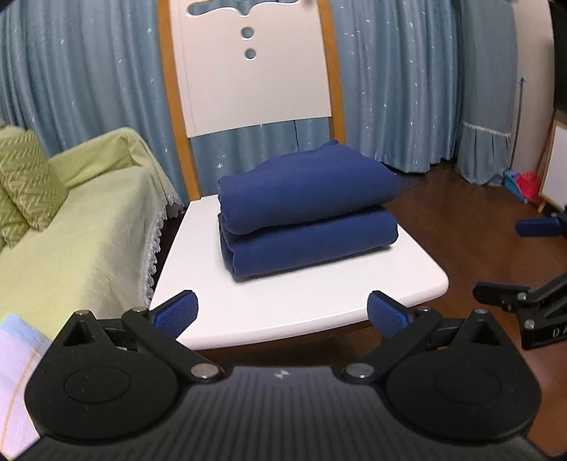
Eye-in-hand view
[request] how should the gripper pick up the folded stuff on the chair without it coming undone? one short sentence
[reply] Grip all the layers together and lift slowly while keeping it level.
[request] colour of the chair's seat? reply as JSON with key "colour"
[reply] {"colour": "white"}
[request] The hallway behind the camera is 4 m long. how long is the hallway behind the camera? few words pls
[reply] 4 m long
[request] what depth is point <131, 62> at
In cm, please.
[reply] 93.9 centimetres.
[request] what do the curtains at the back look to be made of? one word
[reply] Fabric
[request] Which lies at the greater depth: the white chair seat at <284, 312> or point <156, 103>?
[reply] Point <156, 103>.
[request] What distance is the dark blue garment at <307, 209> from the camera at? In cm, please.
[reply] 32.4 centimetres.
